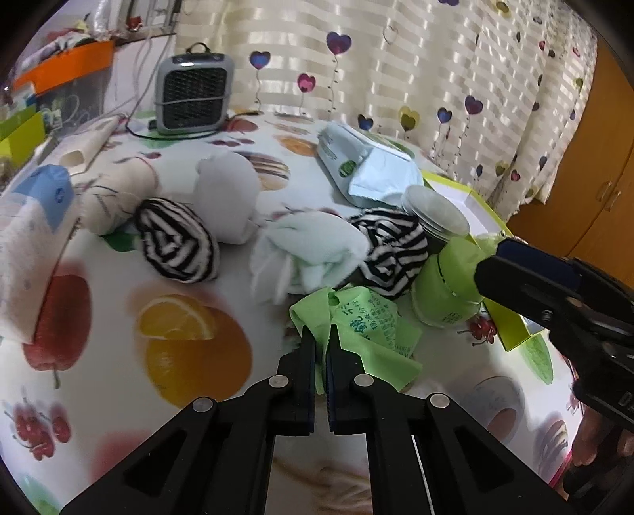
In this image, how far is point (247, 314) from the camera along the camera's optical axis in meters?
0.148

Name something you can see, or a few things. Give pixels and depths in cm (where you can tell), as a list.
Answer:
- wipes pack [364, 166]: 22.4 cm
- white roll [225, 198]: 16.1 cm
- cream roll [115, 193]: 13.5 cm
- wooden cabinet [594, 159]
- small grey heater [192, 97]: 25.3 cm
- crumpled green bag [369, 328]: 13.9 cm

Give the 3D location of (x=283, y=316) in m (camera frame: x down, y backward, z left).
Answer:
(0.030, -0.154, 0.021)

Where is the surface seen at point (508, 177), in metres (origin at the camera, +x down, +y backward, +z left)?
(-0.368, -0.700, -0.767)

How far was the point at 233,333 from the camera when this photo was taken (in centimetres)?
13.7

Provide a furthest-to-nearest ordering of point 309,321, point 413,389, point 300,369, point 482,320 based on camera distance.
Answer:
point 482,320
point 413,389
point 309,321
point 300,369

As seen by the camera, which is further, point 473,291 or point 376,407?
point 473,291

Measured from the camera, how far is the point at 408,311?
7.23 inches

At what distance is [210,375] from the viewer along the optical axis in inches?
4.61

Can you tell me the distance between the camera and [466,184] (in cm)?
73.4

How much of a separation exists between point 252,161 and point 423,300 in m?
0.247

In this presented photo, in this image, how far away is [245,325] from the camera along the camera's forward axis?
0.469 feet

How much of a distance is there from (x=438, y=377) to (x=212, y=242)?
0.599 feet

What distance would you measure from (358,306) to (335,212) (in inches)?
5.26

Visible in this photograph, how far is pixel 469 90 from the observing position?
476mm

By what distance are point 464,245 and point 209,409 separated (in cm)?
18.6

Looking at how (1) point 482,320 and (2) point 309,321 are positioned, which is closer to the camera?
(2) point 309,321

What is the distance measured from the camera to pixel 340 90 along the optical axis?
1.615 feet
